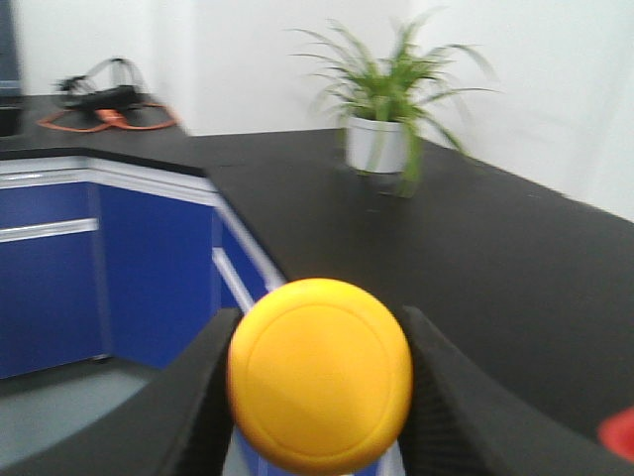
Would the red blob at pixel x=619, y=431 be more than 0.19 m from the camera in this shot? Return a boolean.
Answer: True
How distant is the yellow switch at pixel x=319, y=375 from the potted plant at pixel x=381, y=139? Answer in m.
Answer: 1.112
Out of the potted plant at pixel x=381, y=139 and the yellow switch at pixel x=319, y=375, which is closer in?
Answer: yellow switch
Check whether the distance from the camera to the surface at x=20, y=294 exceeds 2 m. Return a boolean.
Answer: False
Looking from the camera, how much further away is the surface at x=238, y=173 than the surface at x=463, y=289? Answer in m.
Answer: 0.443
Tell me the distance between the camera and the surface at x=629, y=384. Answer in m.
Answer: 0.563
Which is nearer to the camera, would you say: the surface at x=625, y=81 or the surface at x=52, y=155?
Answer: surface at x=625, y=81
